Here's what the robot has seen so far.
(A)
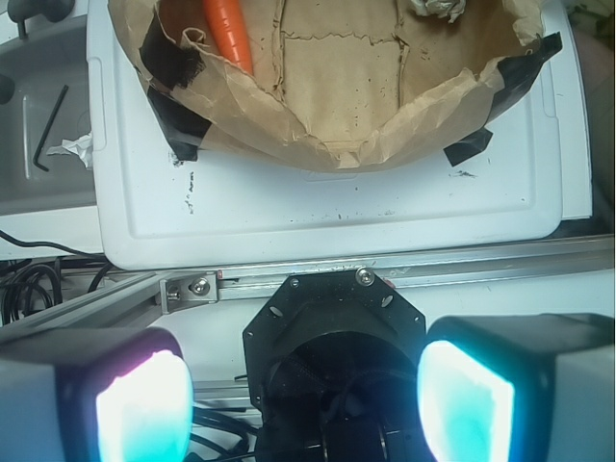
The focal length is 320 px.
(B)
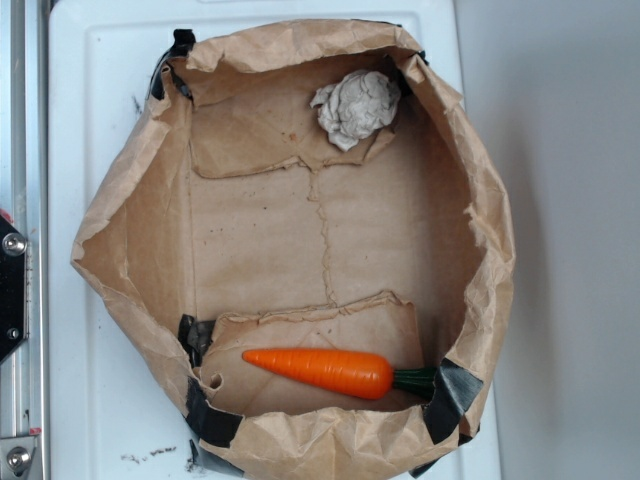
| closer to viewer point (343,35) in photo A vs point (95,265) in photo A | point (343,35) in photo A |
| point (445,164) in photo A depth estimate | 273 mm |
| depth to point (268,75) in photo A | 267 mm |
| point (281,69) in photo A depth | 266 mm |
